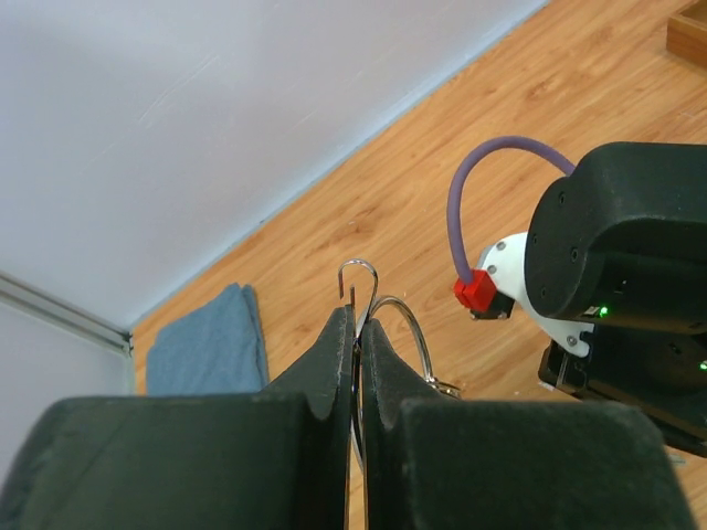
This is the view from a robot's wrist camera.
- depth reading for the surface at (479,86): 0.662 meters.
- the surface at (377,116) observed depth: 0.725 meters.
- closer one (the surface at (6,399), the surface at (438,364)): The surface at (438,364).
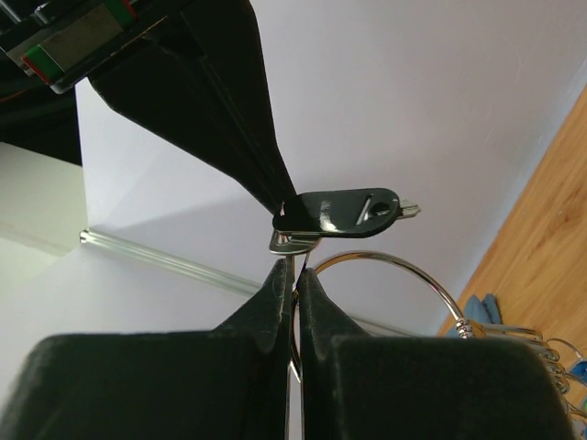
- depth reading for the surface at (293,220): 0.142 meters.
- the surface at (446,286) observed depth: 0.800 meters.
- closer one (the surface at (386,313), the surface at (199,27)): The surface at (199,27).
